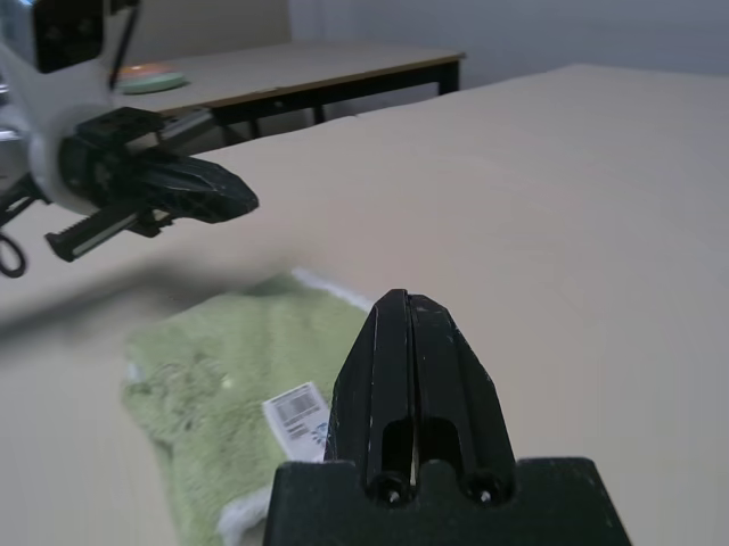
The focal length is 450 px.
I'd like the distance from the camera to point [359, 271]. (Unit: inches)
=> Around 12.8 in.
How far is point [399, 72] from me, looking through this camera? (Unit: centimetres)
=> Roughly 122.4 cm from the viewpoint.
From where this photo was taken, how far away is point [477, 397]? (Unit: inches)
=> It's roughly 3.3 in from the lens.
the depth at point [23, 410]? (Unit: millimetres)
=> Point [23, 410] sits about 230 mm away.
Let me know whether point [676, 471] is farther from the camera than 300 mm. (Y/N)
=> N
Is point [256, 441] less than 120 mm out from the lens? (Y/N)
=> N
